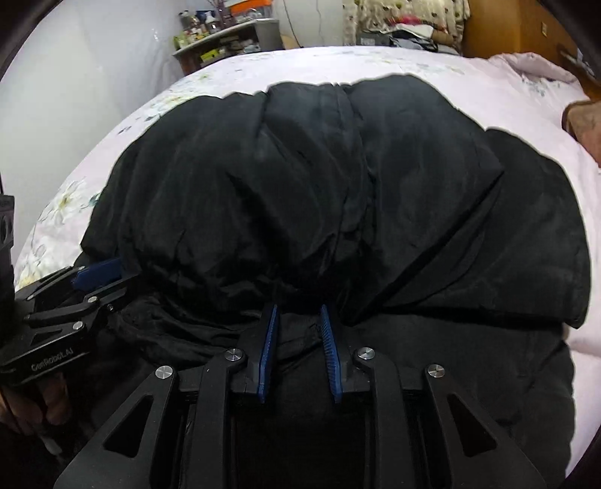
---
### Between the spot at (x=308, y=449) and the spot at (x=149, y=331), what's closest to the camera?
spot at (x=308, y=449)

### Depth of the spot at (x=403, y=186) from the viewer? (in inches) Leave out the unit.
4.1

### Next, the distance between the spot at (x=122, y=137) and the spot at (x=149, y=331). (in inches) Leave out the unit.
21.0

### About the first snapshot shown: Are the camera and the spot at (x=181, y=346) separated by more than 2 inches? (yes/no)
Yes

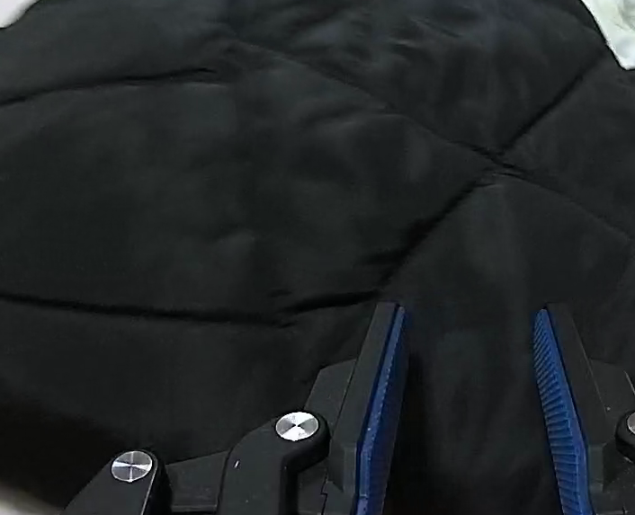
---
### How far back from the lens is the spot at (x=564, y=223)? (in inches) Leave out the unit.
5.7

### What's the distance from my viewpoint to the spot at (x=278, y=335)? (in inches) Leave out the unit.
5.9

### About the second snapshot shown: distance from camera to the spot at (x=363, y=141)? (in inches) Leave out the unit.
6.4

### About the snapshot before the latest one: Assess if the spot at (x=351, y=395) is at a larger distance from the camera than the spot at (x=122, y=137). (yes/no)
No

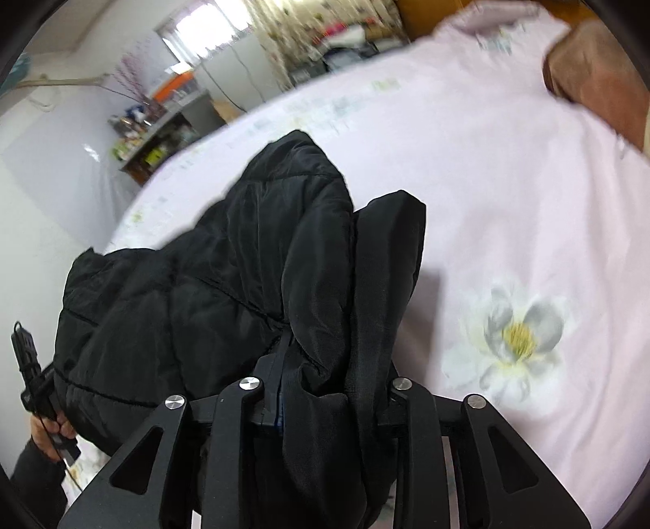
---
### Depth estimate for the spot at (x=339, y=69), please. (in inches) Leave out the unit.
39.7

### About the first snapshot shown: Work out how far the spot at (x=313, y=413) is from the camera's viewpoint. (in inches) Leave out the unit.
3.2

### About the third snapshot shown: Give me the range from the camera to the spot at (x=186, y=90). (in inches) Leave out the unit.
47.0

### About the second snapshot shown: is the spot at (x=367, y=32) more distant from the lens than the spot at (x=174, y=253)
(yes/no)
Yes

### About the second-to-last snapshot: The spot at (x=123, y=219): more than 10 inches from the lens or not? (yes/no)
No

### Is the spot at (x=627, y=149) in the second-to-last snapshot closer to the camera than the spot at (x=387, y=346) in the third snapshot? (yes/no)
No

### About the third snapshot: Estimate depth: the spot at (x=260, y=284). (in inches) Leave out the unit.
6.0

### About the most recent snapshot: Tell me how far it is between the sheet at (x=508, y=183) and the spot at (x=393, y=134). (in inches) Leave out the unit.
7.2

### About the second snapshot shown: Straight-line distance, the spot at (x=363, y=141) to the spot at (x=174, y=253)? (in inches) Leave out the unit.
2.6

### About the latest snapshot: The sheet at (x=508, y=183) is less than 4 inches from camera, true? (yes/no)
No

